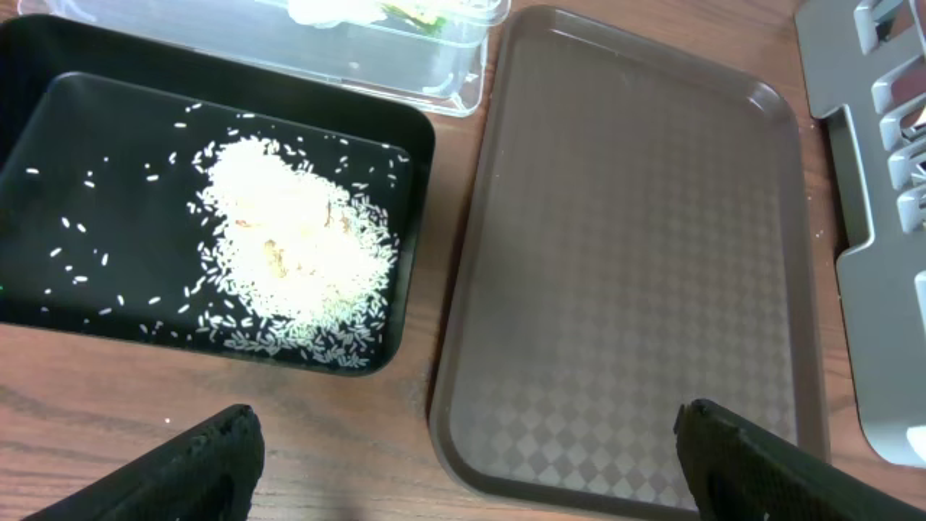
Question: Determine the axial distance between the fingertips and the black tray located at (421, 145).
A: 27.7 centimeters
B: 13.4 centimeters
Answer: A: 27.7 centimeters

Question: How far should I advance the hand so its fingertips are level with the brown serving tray located at (635, 248)?
A: 27.4 centimeters
B: 45.7 centimeters
Answer: A: 27.4 centimeters

Question: For the brown serving tray located at (635, 248), what's the left/right correction for the gripper?
A: right 13.6 centimeters
B: left 13.6 centimeters
Answer: A: right 13.6 centimeters

Question: The gripper needs to line up with the black tray located at (421, 145); what side-to-side move does that take?
A: left 3.3 centimeters
B: right 3.3 centimeters
Answer: A: left 3.3 centimeters

